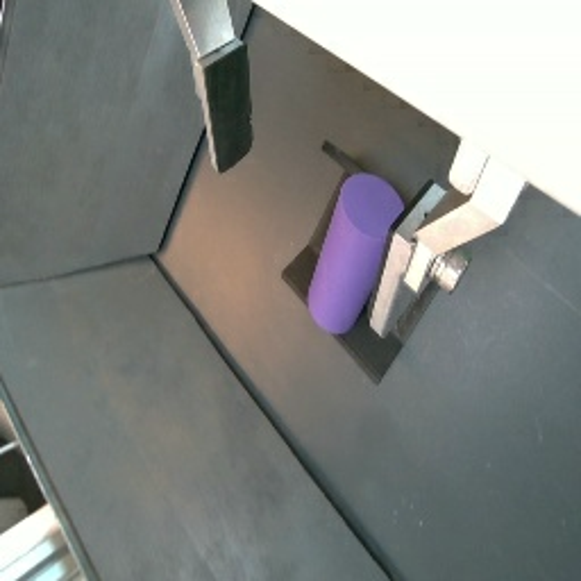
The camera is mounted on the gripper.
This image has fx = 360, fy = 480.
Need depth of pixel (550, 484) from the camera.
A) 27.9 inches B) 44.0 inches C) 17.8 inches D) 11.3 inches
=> D)
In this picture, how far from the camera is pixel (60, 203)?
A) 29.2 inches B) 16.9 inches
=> B)
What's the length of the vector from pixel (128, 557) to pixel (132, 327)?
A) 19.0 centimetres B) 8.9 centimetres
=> A)
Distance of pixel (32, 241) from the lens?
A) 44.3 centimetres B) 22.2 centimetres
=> A)
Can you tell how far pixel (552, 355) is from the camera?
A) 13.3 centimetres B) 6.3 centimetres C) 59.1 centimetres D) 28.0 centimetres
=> D)
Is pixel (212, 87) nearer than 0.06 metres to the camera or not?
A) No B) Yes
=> A)
